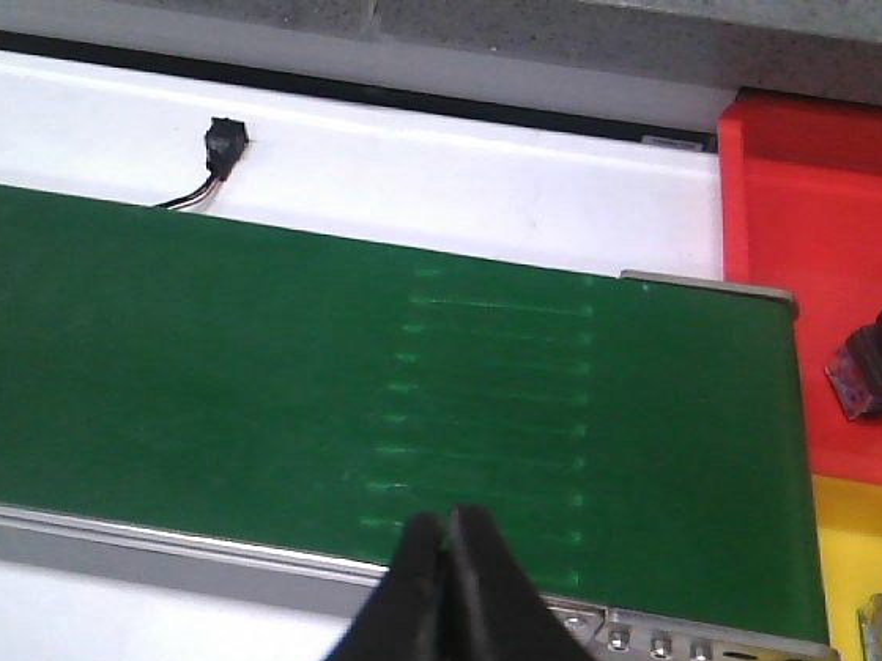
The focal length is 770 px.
Is the yellow tray near (x=881, y=534) left or right of the gripper, and by how much?
A: left 19.5 cm B: right 19.5 cm
B
how far do I still have to push forward to be even with the yellow tray near (x=881, y=534)
A: 20.8 cm B: 145.3 cm C: 75.9 cm D: 39.7 cm
A
